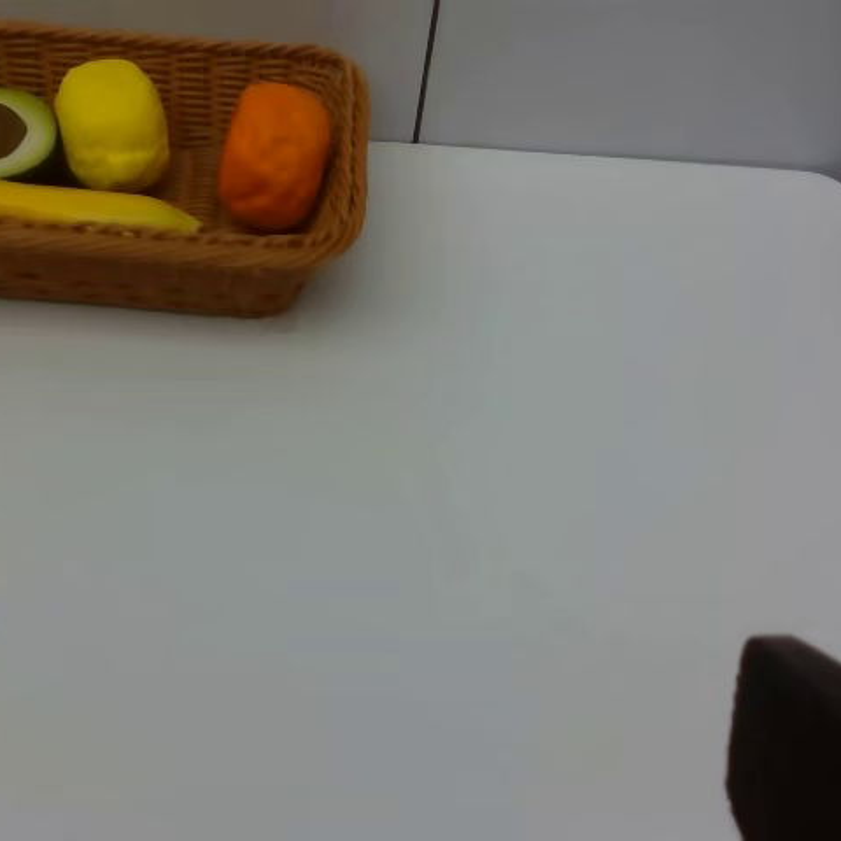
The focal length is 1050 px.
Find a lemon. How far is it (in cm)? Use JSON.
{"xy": [109, 106], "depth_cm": 55.1}
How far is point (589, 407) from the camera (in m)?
0.526
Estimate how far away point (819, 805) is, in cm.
10.2
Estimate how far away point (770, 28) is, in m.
0.613
